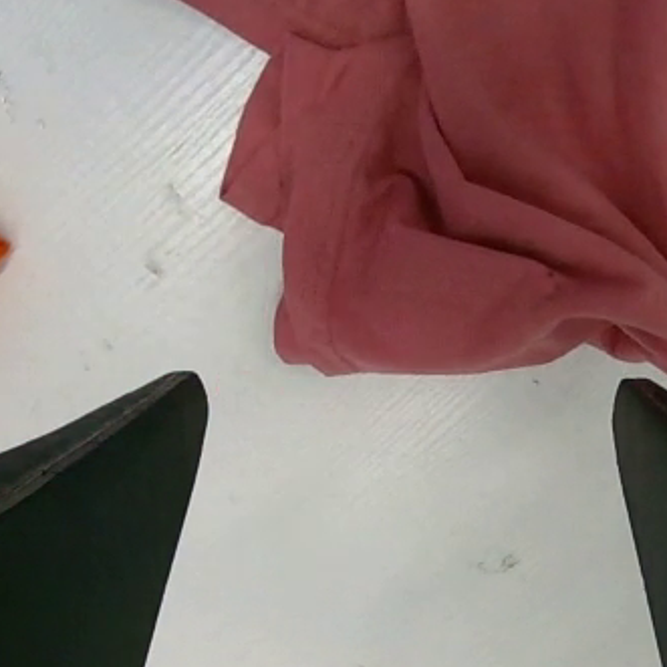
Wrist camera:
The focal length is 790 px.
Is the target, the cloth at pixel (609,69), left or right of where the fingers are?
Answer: right
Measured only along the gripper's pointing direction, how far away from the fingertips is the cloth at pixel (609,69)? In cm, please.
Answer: 12.2
